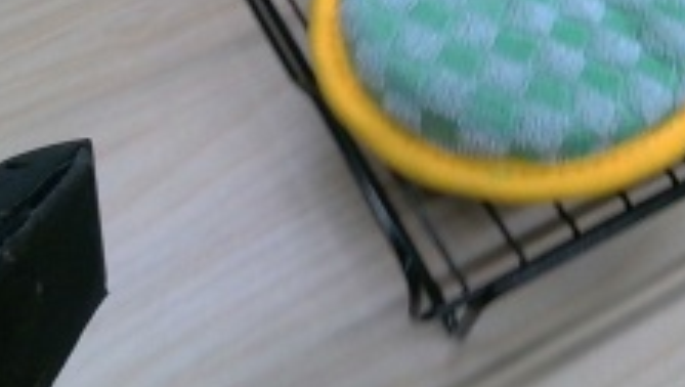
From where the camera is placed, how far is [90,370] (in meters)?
0.202

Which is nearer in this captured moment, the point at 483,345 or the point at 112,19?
the point at 483,345

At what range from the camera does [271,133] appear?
0.238m

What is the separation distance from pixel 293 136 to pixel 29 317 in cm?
16.7

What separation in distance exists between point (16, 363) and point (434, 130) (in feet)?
0.402

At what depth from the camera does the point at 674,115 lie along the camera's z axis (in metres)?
0.175

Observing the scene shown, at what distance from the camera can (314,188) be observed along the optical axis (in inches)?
9.01

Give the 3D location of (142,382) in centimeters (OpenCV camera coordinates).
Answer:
(-5.9, 5.5, 20.1)

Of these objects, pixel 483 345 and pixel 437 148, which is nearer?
pixel 437 148

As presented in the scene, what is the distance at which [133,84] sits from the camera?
248 millimetres

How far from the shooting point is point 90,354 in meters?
0.204

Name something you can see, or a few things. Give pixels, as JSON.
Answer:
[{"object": "black wire rack", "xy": [305, 10]}]

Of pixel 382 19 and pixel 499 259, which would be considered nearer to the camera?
pixel 382 19

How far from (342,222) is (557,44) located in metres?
0.089

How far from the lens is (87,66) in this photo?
0.825 feet

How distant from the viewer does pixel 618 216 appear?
17.9 centimetres

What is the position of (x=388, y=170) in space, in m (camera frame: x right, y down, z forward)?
(0.016, -0.008, 0.231)

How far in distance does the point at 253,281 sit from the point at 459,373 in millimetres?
69
